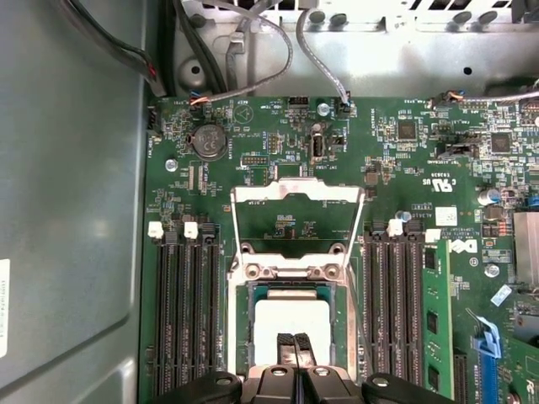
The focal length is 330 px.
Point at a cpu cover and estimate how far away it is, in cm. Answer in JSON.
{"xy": [296, 187], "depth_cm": 14.9}
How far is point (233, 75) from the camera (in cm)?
22.8
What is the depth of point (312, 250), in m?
0.20
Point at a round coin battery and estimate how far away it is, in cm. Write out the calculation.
Location: (210, 141)
Edge pixels: (200, 126), (220, 158)
Apparent size = √((220 − 200)² + (158 − 126)²) = 38 px
Actual size ≈ 2.3 cm
Depth = focal length × actual size ÷ apparent size = 330 × 2.3 ÷ 38 = 20.0 cm
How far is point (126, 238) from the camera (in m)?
0.19
